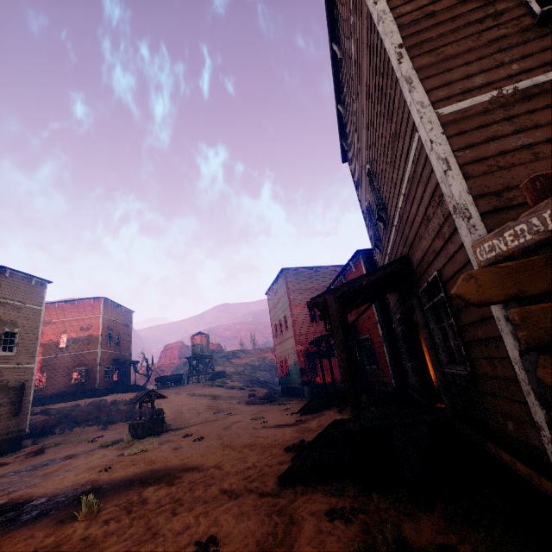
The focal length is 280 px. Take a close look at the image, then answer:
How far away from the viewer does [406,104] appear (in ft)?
12.9

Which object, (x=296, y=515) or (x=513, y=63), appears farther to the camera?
(x=296, y=515)

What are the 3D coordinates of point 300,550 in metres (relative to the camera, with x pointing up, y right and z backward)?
(-3.67, 0.33, -3.69)

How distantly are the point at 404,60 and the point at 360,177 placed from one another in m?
6.50

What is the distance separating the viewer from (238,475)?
676 cm

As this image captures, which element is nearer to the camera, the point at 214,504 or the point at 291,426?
the point at 214,504

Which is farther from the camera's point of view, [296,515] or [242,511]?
[242,511]

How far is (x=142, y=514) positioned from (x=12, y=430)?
18.1 m

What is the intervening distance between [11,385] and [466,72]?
25092 millimetres

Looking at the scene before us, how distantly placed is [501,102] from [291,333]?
73.6 feet

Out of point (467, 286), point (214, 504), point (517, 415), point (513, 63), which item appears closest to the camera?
point (467, 286)

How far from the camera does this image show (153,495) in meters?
6.34

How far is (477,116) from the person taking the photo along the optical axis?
3.33 m

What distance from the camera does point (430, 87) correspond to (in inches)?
142

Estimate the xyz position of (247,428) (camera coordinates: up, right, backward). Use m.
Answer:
(-7.04, -1.34, -12.76)

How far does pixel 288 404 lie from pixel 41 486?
13.6m

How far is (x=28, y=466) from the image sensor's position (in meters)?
12.1

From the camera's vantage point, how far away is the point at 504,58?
343 centimetres

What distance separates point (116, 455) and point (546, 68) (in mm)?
15477

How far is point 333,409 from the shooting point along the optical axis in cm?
1307

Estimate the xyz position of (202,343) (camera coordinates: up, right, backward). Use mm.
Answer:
(-9230, -10053, -37625)

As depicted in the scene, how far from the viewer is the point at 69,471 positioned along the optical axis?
31.7ft

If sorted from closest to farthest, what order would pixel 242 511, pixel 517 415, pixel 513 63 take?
pixel 517 415 < pixel 513 63 < pixel 242 511
